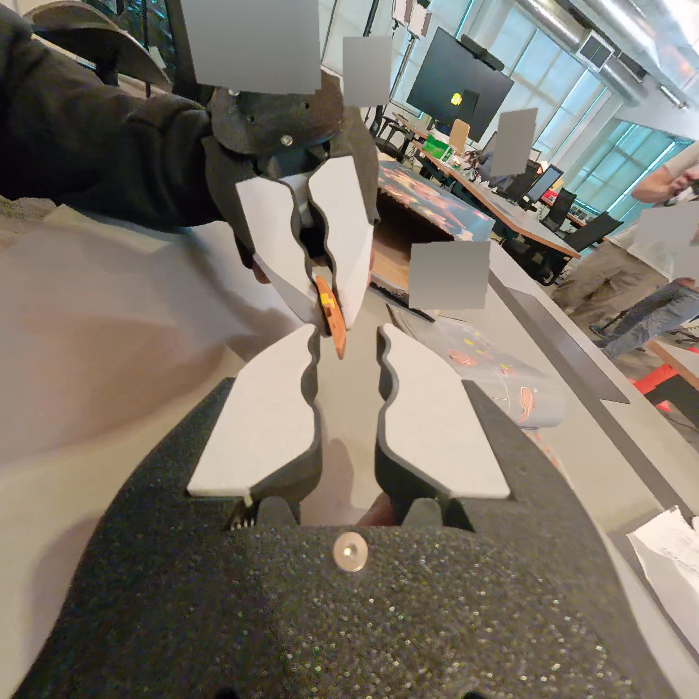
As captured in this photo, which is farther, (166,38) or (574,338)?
(166,38)

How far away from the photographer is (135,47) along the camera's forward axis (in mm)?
307

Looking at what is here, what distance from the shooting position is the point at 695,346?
2295 millimetres

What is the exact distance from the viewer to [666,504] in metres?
0.29

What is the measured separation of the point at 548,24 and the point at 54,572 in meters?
7.97

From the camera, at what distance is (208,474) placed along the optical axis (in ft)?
0.21

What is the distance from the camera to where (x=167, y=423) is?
0.17 m

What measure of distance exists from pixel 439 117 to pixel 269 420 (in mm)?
6407

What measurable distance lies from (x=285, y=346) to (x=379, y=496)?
12.6 centimetres

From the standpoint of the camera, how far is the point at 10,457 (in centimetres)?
13.0

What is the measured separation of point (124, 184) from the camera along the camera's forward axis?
24.0 cm

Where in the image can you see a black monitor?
(457,98)

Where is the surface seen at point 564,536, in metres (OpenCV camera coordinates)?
(0.041, 0.036, 0.056)

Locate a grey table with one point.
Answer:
(529, 314)

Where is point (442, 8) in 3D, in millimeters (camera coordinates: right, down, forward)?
(1557, -5730, 4929)

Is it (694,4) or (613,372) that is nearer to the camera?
(613,372)

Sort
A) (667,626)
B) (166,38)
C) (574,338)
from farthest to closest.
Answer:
(166,38) → (574,338) → (667,626)

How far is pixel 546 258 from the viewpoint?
2463mm

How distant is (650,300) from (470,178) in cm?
177.6
